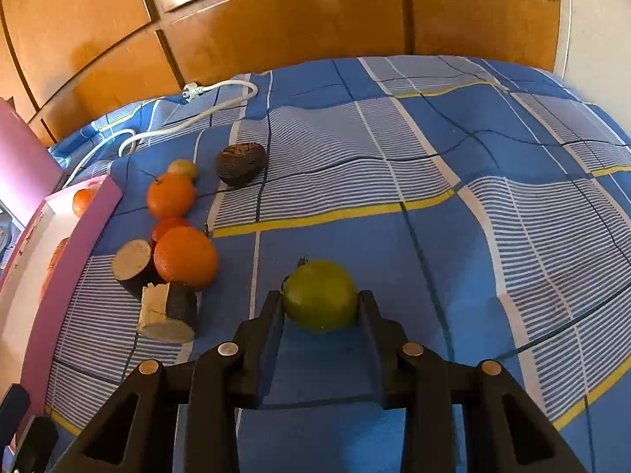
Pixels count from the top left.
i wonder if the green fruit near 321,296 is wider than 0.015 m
Yes

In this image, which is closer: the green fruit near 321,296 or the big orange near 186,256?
The green fruit

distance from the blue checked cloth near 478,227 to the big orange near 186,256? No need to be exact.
0.16 m

